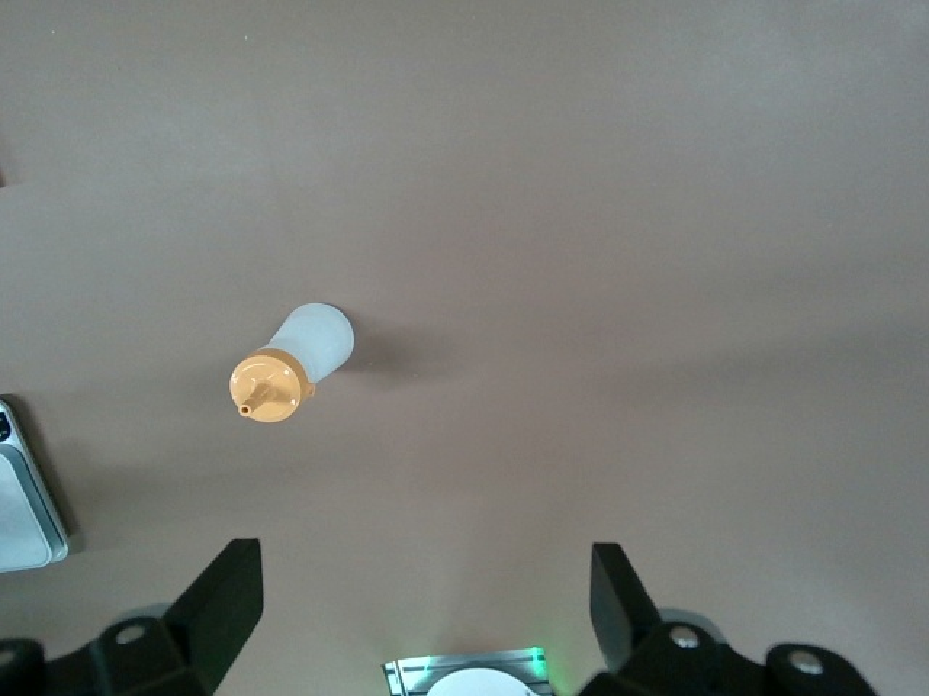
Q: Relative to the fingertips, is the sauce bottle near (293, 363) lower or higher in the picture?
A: The sauce bottle near (293, 363) is higher in the picture.
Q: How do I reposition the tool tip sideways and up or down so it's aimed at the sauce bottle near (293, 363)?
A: Aiming the tool tip at the sauce bottle near (293, 363) without moving forward requires 11.6 cm to the left and 2.1 cm up.
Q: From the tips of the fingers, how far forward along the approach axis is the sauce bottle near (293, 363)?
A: Ignoring sideways offset, the sauce bottle near (293, 363) is ahead of the fingertips along the gripper's axis by 25.9 cm.
